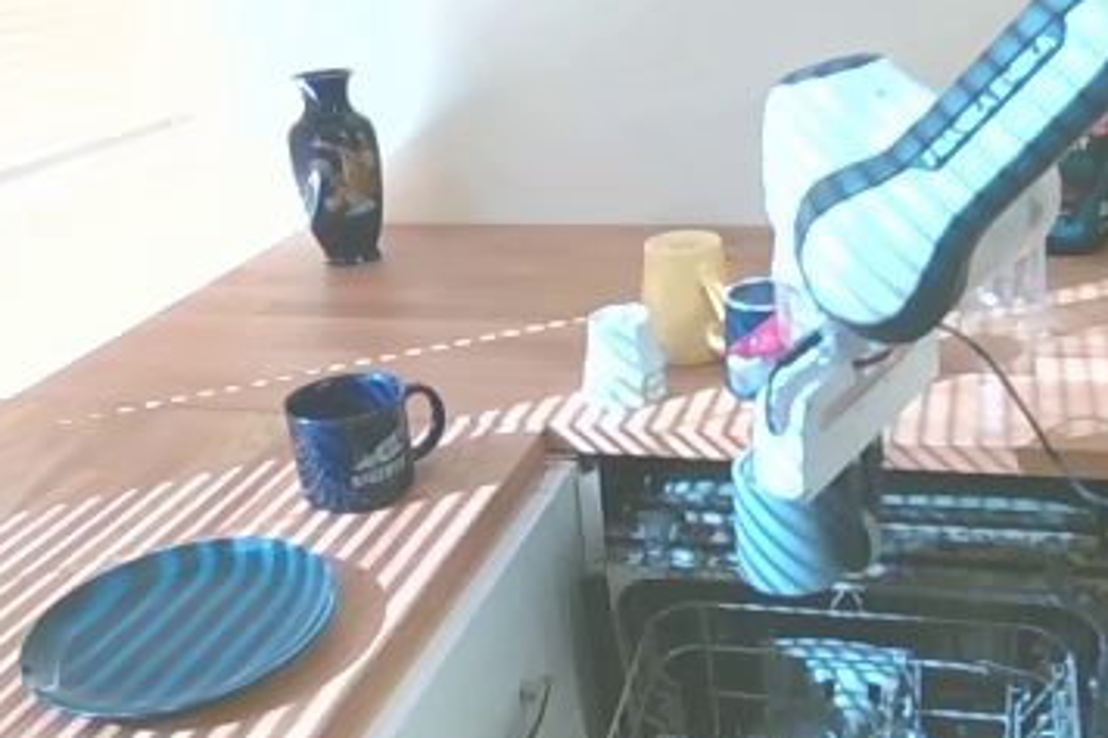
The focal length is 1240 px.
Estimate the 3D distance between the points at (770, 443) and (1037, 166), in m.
0.253
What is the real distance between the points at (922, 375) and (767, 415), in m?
0.191
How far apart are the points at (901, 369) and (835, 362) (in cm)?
9.5
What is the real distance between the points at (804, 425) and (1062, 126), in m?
0.255
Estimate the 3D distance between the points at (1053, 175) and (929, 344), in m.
0.202
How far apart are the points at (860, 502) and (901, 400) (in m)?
0.078
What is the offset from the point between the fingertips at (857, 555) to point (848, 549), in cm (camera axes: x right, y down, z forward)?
-0.9, -0.6, -1.3
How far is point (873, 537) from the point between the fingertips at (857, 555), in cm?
1.9
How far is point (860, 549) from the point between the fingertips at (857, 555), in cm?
2.2
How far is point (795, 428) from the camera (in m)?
0.753
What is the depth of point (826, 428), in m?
0.783
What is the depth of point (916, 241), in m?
0.618
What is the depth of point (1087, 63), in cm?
55.2
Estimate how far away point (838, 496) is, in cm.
85.1
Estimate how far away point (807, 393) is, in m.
0.758
